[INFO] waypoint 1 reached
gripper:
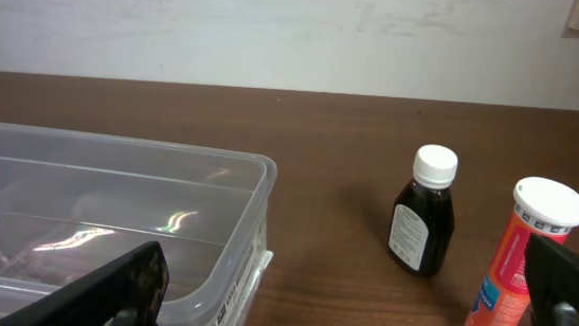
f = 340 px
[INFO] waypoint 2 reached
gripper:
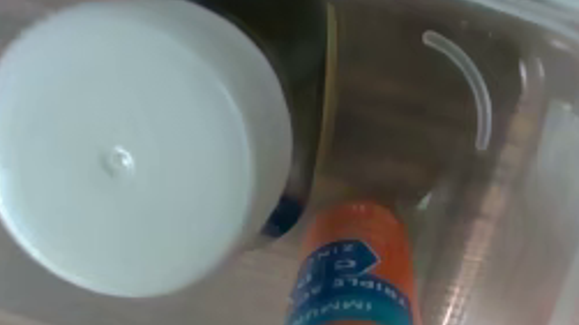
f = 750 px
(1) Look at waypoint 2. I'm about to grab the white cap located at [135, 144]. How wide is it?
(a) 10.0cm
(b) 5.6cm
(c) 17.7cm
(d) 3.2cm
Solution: d
